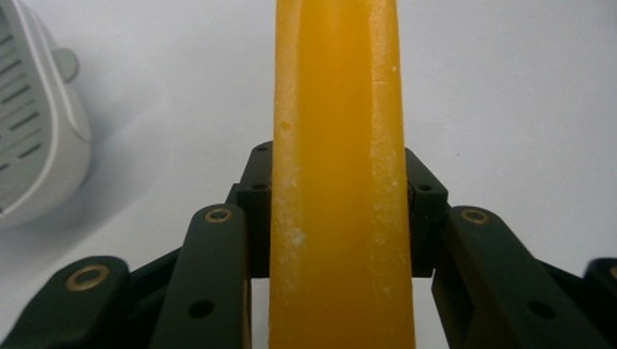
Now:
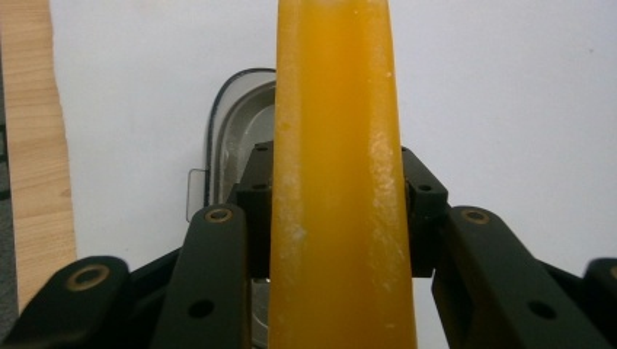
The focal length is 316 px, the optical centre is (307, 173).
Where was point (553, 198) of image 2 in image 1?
[269, 38]
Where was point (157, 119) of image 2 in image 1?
out of view
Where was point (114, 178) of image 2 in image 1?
out of view
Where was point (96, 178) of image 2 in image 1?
out of view
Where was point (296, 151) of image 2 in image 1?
moved
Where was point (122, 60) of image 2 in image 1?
out of view
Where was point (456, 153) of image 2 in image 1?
[171, 35]
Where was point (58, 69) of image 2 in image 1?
out of view
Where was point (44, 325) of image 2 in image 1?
on the gripper
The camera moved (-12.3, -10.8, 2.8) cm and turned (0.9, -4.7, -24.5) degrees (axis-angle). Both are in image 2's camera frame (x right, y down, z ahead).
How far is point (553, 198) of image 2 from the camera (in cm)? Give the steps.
In image 1: (269, 38)
Lens distortion: small
Without the rotation = (269, 38) rotated by (-0.9, 4.7, 24.5) degrees = (352, 45)
Parallax in x = 352 - 553 = -201 px
Pixels from centre = 352 - 307 = 45 px
Depth = (focal length * move right - pixels from centre * move ahead) / parallax = (316 * (-12.3) - 45 * 2.8) / (-201) = (-3886.8 - 126) / (-201) = -4012.8 / (-201) = 20.0 cm
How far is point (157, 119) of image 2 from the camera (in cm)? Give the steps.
In image 1: out of view, so can't triangulate
Depth by eye ~ 18.4 cm
